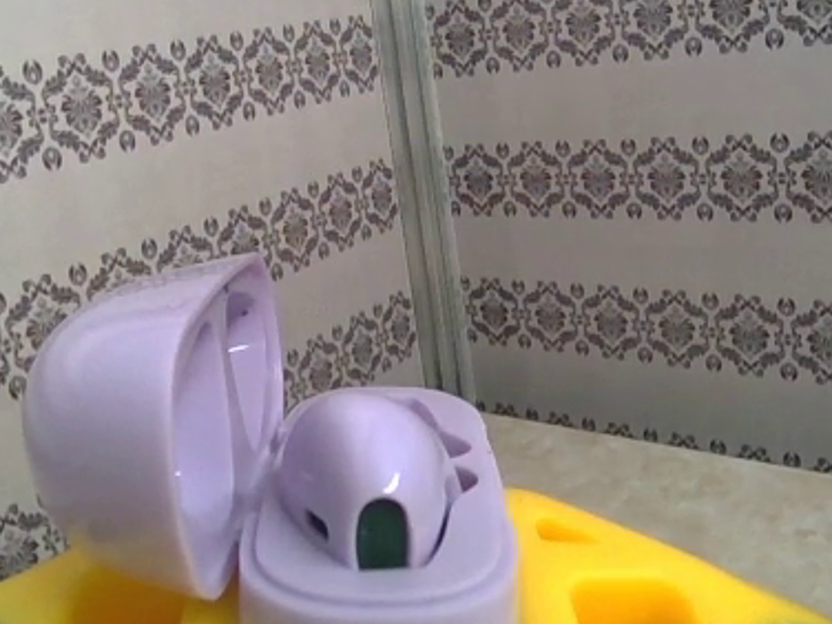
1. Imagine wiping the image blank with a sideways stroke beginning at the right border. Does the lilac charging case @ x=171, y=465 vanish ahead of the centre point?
No
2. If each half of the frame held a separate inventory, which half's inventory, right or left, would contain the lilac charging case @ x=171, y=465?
Left
